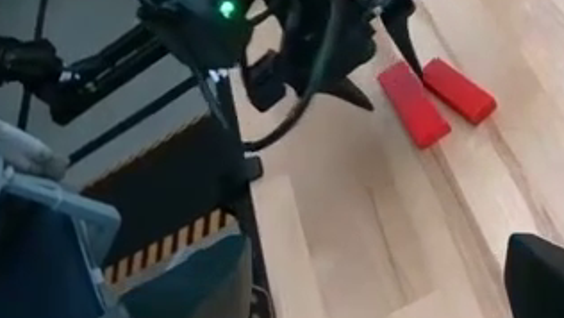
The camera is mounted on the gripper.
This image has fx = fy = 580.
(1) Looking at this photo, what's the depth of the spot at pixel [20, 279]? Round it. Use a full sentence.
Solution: The z-distance from the camera to the spot at pixel [20, 279] is 1.3 m.
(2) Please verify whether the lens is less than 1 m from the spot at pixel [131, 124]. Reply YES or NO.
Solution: NO
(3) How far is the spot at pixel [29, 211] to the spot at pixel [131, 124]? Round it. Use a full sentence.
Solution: Measured in 3D, the distance from the spot at pixel [29, 211] to the spot at pixel [131, 124] is 1.0 m.
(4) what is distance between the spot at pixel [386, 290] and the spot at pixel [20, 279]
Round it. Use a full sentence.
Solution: Taking depth into account, the spot at pixel [386, 290] and the spot at pixel [20, 279] are 1.1 m apart.
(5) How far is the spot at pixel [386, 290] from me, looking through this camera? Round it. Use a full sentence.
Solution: Measured from the camera, the spot at pixel [386, 290] is 0.4 m away.
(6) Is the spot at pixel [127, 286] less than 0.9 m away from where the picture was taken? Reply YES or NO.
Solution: NO
